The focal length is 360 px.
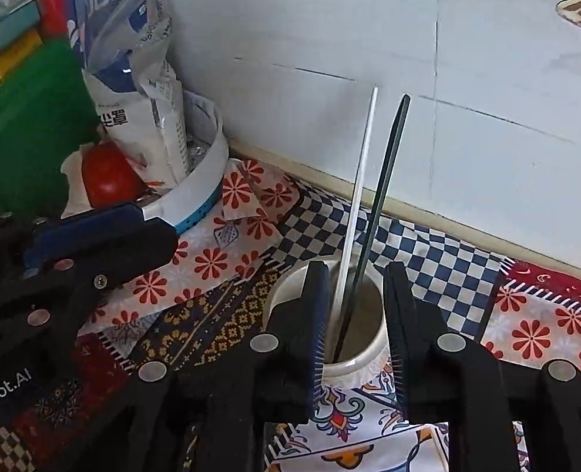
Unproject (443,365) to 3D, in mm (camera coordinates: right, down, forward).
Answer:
(33, 30, 73)

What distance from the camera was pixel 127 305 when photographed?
36.7 centimetres

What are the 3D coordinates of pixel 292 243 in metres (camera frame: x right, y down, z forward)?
(0.002, 0.008, 0.396)

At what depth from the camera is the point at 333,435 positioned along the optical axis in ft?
0.910

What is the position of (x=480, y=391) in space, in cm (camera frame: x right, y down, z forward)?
(3.6, 3.3, 6.1)

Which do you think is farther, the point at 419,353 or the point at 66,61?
the point at 66,61

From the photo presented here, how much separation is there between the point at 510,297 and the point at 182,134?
34.8cm

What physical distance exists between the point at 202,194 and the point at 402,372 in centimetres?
32.9

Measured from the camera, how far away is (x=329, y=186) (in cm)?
37.5

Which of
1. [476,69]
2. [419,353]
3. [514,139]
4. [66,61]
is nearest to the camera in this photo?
[419,353]

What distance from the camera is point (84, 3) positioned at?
20.3 cm

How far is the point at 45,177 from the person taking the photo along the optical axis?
0.398m

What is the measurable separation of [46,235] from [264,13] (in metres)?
0.236

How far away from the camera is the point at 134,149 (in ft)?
1.018

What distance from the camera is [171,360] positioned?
1.152 ft

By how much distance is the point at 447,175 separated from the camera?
27.3 cm

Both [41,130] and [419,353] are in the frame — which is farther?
[41,130]

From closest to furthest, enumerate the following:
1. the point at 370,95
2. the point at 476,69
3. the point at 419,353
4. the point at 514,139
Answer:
1. the point at 419,353
2. the point at 476,69
3. the point at 514,139
4. the point at 370,95

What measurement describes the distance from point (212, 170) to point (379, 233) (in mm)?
186

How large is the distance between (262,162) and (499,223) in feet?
0.892

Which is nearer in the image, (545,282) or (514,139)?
(514,139)

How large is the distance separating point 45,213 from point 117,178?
0.549 ft

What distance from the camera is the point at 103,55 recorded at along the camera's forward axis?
0.219 metres
